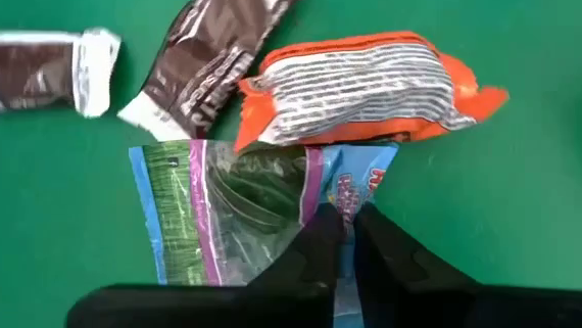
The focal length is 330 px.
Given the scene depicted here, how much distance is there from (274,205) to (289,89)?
38mm

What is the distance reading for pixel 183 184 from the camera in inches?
4.18

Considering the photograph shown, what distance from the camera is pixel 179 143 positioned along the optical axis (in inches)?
4.10

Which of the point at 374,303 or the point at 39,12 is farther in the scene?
the point at 39,12

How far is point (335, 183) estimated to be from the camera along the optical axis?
101mm

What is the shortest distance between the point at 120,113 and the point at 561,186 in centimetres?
14.0

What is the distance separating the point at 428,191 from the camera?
0.10 metres

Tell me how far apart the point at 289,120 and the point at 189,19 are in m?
0.05

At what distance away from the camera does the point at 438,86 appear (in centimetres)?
8.1

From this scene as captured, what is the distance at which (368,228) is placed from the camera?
0.08 metres

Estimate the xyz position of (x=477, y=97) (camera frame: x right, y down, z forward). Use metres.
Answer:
(0.049, -0.017, 0.085)

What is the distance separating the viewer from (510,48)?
10.4 centimetres

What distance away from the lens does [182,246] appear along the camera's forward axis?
109mm

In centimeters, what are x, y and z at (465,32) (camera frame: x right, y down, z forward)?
(5.7, -4.3, 10.5)

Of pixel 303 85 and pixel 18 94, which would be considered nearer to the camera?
pixel 303 85

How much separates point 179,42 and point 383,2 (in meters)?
0.07
